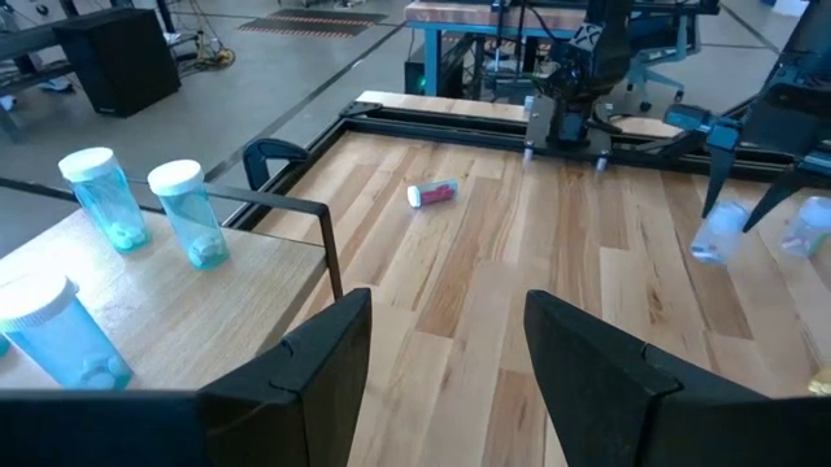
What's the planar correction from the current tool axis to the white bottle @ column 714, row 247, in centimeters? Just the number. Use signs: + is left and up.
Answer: -29.7, -10.2
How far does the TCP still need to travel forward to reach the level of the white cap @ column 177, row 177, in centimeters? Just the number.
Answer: 12.4
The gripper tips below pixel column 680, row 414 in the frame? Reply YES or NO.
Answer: NO
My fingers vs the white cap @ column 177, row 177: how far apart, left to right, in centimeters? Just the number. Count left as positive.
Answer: 13.9
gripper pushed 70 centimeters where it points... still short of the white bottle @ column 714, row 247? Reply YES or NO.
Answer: NO
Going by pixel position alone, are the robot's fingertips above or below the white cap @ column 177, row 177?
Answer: below
